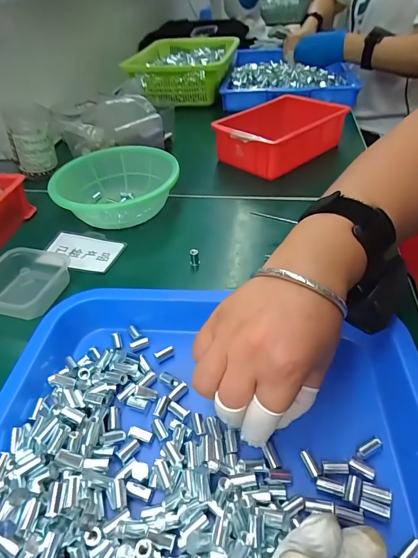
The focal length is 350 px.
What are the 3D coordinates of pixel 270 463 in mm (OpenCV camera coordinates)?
(40, 121, 230)

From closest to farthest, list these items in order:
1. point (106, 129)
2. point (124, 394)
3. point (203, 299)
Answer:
point (124, 394), point (203, 299), point (106, 129)

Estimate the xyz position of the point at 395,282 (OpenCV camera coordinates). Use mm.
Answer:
(145, 2, 272)

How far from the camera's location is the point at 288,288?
0.725 feet

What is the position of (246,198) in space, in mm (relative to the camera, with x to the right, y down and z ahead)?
(53, -112, 493)

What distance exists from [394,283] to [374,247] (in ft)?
0.14

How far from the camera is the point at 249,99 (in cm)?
76.2

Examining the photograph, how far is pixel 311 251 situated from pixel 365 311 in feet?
0.22

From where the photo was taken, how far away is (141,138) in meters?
0.58

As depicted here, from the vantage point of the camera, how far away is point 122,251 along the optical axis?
420 millimetres

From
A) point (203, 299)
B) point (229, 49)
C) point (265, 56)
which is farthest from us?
point (265, 56)

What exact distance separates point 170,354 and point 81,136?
1.275 feet

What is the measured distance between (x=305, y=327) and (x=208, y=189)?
35.8 centimetres

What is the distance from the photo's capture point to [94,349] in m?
0.30

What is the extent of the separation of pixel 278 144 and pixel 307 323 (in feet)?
1.19

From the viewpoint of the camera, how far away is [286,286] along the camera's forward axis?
0.22m

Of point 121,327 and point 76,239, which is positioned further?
point 76,239

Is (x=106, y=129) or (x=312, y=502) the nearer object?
(x=312, y=502)

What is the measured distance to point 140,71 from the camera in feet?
2.49

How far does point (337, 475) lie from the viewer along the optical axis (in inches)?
8.80

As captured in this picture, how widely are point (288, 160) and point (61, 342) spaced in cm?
40.9

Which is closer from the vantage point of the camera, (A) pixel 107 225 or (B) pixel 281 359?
(B) pixel 281 359

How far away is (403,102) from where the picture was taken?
89.0 cm
